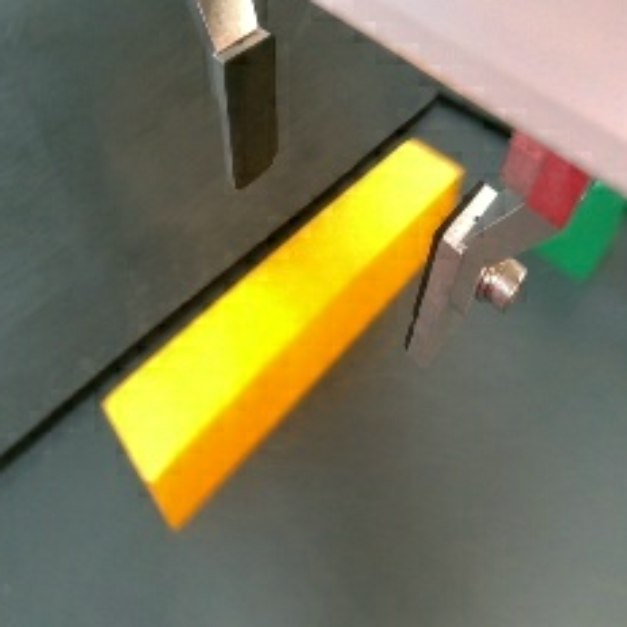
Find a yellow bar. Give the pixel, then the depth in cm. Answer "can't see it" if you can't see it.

x=290, y=325, 18.5 centimetres

